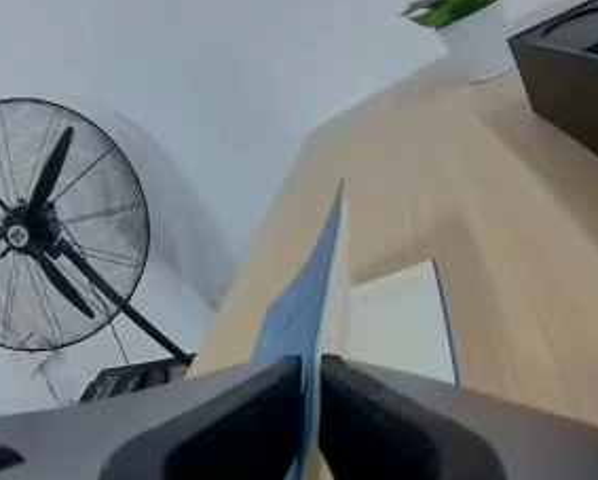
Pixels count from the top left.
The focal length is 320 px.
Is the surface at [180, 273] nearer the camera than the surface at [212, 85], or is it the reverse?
surface at [212, 85]
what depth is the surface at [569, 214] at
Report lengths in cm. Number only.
16.1
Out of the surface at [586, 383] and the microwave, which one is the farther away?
Not in frame
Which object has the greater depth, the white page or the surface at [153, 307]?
surface at [153, 307]
